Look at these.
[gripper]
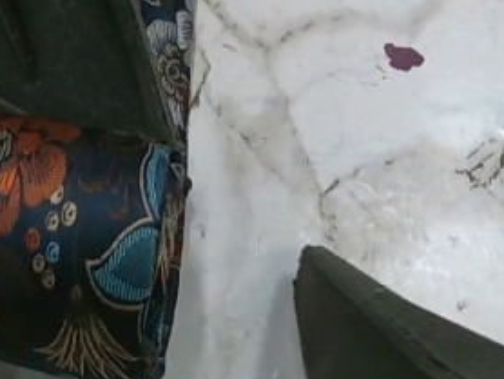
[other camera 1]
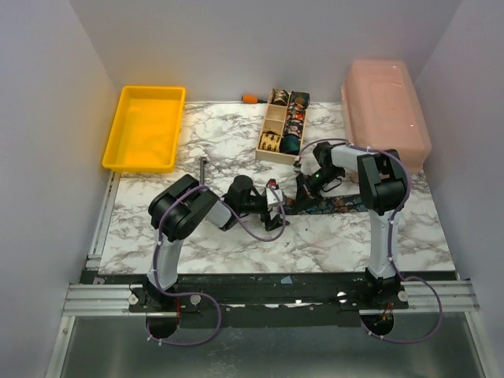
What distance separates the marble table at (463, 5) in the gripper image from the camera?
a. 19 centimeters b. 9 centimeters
a
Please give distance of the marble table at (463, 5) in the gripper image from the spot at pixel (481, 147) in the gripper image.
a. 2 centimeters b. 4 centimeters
b
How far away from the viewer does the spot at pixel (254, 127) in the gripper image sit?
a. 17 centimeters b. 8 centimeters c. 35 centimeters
a
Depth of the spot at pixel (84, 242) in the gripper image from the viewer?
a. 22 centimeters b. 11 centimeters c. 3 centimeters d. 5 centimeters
b
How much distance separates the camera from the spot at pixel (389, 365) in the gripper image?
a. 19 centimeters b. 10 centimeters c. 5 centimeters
b
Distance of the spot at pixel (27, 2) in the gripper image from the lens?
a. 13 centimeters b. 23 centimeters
a
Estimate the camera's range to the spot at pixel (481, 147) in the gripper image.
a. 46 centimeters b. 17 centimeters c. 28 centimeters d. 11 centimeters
b
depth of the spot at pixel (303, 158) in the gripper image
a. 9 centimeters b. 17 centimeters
b
